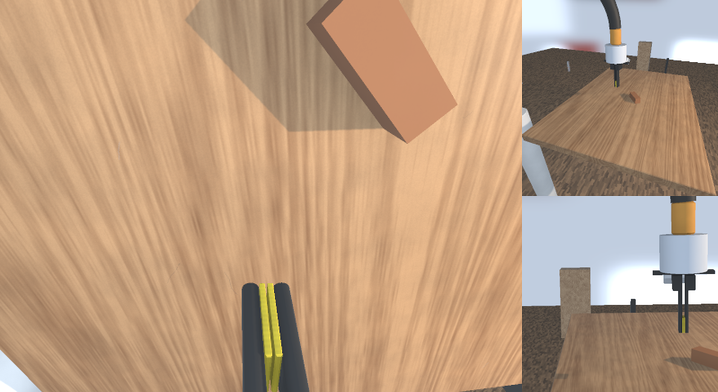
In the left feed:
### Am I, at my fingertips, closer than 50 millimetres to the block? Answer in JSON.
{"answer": false}

